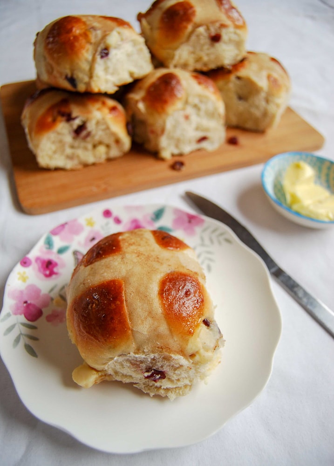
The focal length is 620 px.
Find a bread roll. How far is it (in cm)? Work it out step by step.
Location: (142, 314)
Edge pixels: (108, 236), (177, 395)
Size in the image = √((177 − 108)² + (395 − 236)²) = 173 px
Physical size ≈ 9.5 cm
Depth = focal length × physical size / size in the image = 620 × 9.5 / 173 = 34.0 cm
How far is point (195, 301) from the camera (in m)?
0.341
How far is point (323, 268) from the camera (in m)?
0.440
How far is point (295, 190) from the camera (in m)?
0.461
